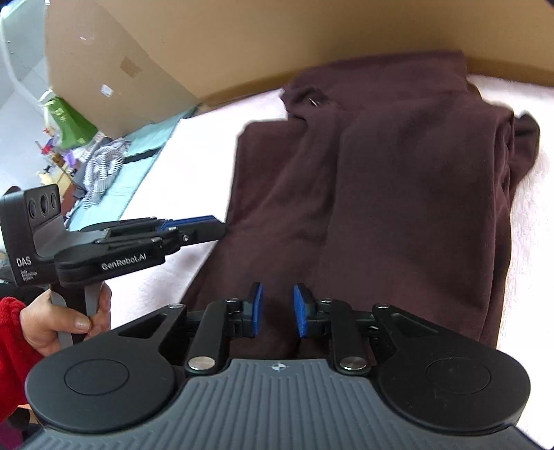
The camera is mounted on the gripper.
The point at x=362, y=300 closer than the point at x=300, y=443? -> No.
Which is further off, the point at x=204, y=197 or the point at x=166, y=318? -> I think the point at x=204, y=197.
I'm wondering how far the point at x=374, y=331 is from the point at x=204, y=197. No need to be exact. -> Roughly 28 cm.
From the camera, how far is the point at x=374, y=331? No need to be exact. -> Roughly 8 cm from the viewpoint.
